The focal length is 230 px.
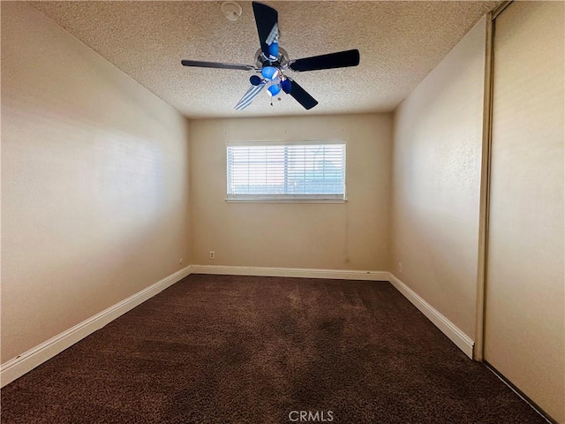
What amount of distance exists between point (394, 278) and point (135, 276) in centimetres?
332

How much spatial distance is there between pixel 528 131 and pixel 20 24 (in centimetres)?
324

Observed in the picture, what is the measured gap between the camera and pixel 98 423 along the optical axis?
4.02 ft

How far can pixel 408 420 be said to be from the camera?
49.3 inches

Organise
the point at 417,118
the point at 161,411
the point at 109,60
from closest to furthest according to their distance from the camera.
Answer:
1. the point at 161,411
2. the point at 109,60
3. the point at 417,118

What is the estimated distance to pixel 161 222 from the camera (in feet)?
10.2

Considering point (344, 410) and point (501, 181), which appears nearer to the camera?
point (344, 410)

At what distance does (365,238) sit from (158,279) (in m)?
2.97

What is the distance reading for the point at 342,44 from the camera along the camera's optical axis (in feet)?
6.38

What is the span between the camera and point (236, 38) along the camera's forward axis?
187cm

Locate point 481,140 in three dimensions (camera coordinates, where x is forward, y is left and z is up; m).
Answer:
(1.68, -1.43, 0.52)

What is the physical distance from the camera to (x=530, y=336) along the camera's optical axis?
134 cm

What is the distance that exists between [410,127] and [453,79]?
85 cm

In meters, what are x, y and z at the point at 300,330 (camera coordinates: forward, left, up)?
(2.13, -0.17, -1.08)

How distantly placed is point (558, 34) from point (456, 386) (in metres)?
2.06

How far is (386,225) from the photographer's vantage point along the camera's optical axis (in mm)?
3547

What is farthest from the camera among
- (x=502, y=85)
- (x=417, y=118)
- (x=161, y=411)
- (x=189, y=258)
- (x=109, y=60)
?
(x=189, y=258)

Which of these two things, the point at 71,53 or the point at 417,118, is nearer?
the point at 71,53

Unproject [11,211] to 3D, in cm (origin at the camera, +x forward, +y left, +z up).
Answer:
(151, 174, 0)

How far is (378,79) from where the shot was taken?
2.50 metres

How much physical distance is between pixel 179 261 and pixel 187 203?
3.04 ft

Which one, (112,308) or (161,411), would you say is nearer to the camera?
(161,411)

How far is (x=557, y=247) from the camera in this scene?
1.20m
